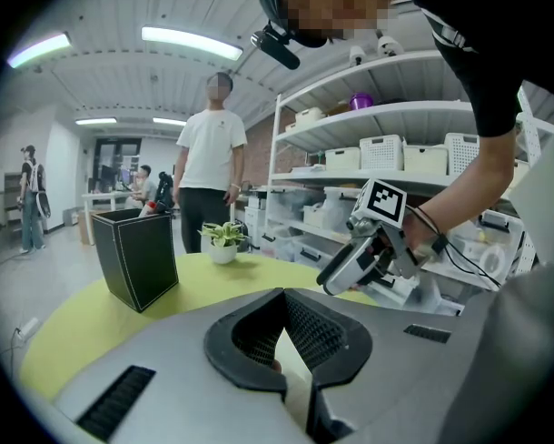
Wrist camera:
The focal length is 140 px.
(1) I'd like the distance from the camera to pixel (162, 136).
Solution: Approx. 3.36m
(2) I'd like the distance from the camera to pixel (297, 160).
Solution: Approx. 1.93m
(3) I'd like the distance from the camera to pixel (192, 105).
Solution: Approx. 2.50m
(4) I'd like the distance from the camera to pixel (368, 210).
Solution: Approx. 0.19m
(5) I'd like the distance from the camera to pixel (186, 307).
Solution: Approx. 0.14m
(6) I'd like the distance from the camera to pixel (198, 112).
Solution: Approx. 2.88m
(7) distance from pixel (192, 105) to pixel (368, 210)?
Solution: Approx. 4.36m
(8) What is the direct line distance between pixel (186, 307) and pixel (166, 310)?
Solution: Approx. 0.03m
